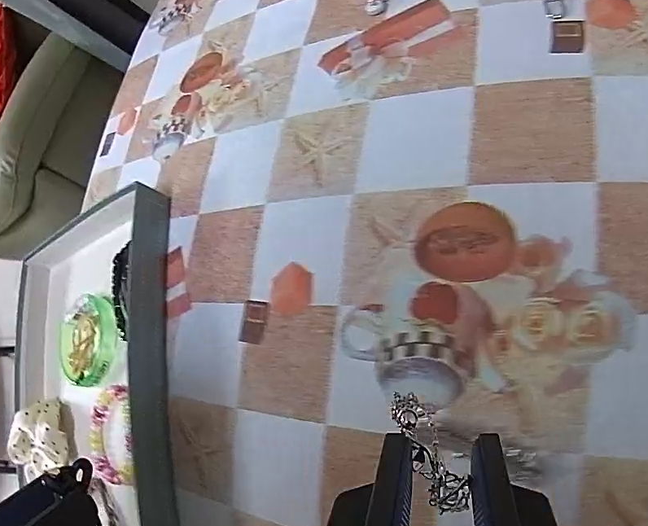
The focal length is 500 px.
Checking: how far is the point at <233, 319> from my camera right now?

Depth: 309 mm.

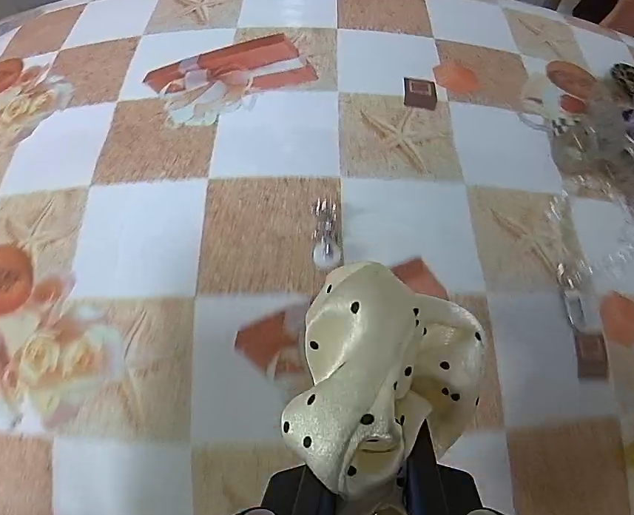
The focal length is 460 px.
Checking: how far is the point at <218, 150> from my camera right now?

Depth: 231 mm.

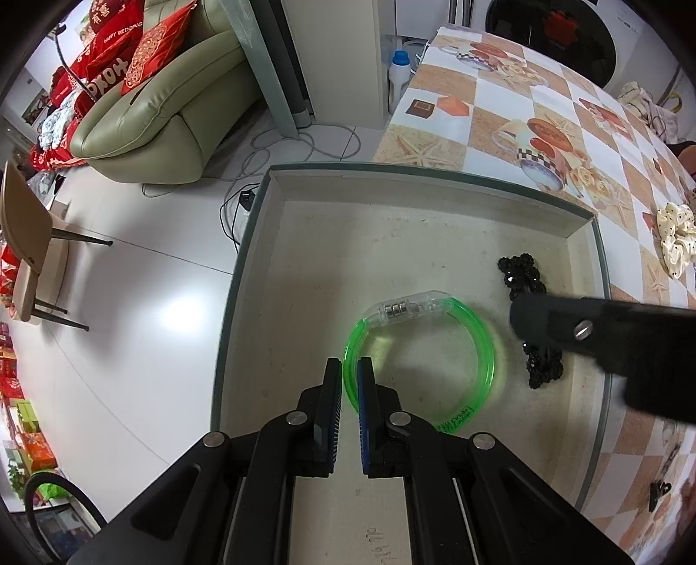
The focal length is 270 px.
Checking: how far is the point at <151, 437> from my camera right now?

Depth: 691 mm.

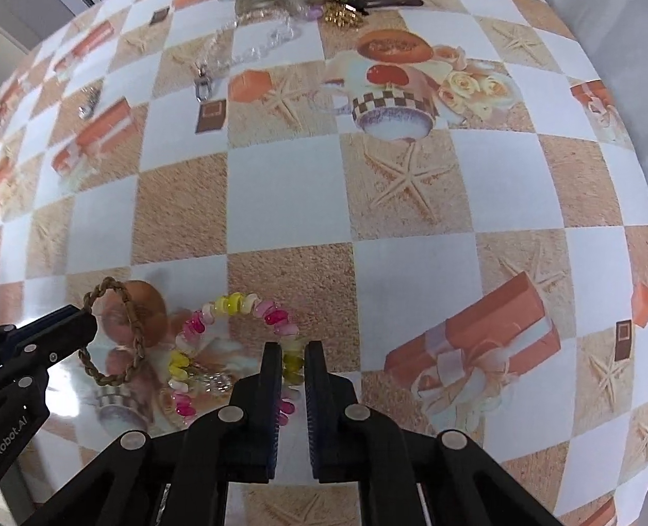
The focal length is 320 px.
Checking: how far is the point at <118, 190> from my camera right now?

Depth: 178 mm.

